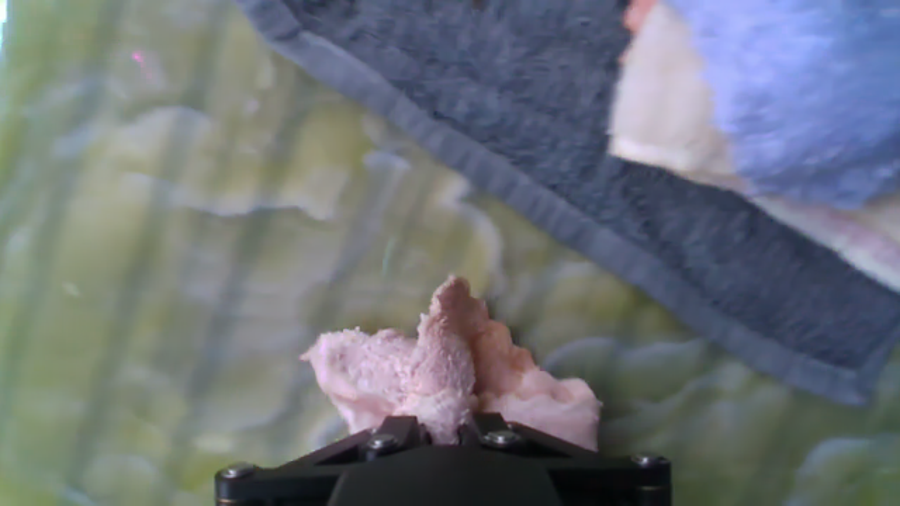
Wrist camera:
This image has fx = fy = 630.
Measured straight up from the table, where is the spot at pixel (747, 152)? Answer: 6.8 centimetres
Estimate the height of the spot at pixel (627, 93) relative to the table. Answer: 3.0 centimetres
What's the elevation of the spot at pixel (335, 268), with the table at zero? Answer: 0.0 centimetres
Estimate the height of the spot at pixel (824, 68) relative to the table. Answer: 7.4 centimetres
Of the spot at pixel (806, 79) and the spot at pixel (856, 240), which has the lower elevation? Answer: the spot at pixel (856, 240)
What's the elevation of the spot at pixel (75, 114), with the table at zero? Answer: 0.0 centimetres
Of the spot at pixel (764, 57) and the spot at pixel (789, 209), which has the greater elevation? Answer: the spot at pixel (764, 57)
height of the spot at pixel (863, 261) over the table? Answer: 1.6 centimetres
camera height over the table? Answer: 26.1 centimetres
